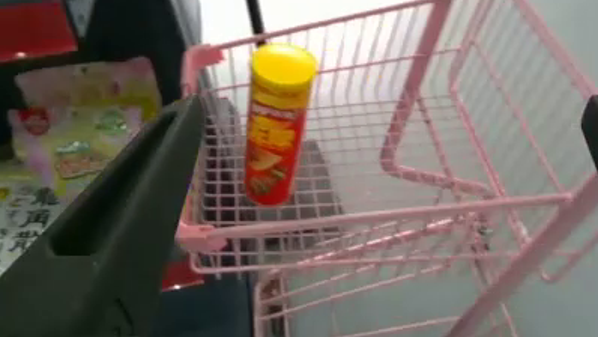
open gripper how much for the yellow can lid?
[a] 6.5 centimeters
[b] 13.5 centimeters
a

